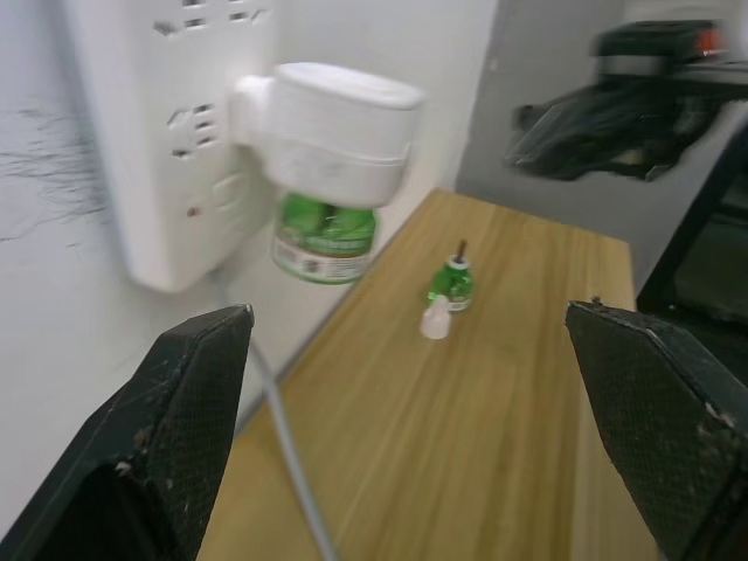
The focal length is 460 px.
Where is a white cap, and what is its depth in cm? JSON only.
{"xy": [435, 319], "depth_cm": 42.7}
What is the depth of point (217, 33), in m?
0.15
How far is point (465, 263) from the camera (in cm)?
44.1
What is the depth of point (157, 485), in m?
0.06
